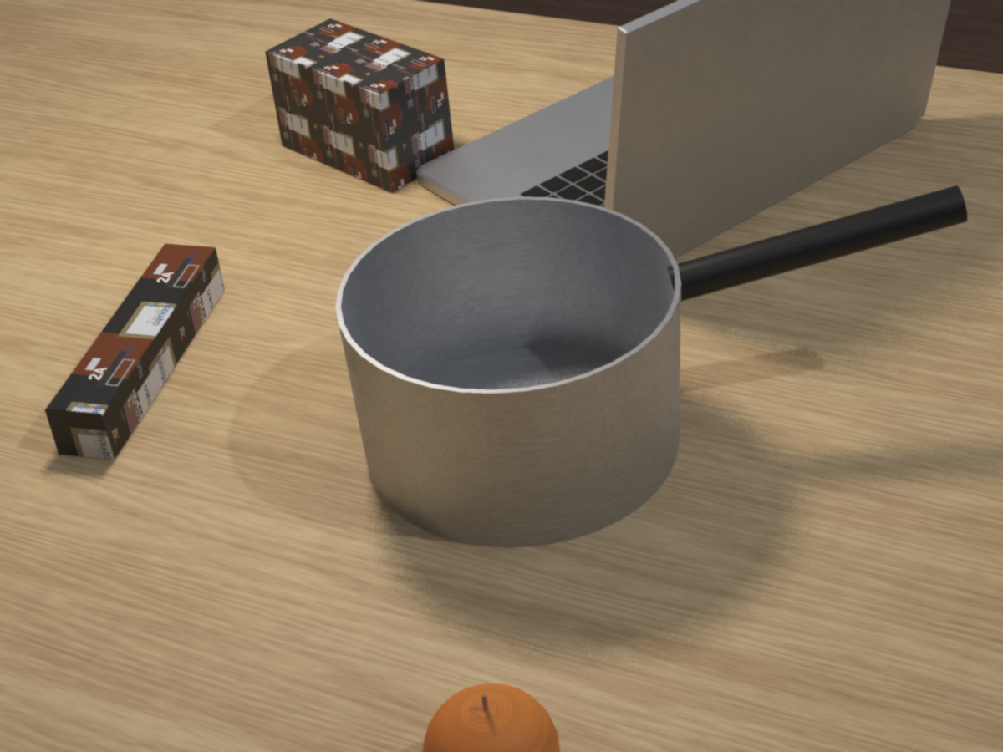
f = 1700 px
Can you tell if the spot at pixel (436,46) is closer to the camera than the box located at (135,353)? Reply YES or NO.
NO
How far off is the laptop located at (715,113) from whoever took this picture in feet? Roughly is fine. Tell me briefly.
4 feet.
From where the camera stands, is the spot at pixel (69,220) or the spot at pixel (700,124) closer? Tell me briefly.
Looks like the spot at pixel (700,124).
